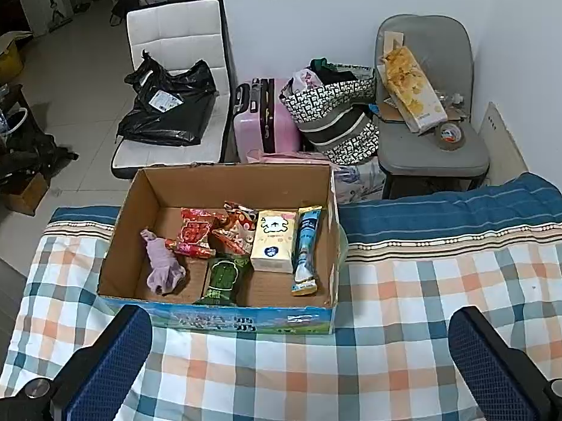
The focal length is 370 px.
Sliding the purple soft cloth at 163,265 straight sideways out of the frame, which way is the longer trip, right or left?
right
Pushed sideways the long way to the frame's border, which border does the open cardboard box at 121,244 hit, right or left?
right
